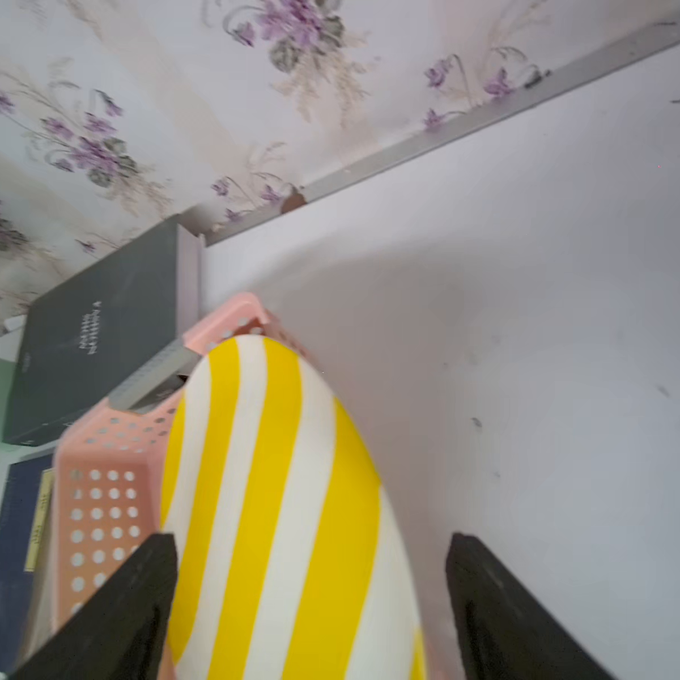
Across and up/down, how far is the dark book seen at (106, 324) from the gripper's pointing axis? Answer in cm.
21.3 centimeters left; 8.0 centimeters down
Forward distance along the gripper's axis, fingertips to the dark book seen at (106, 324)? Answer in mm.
302 millimeters
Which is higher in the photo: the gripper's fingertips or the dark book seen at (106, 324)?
the dark book seen at (106, 324)
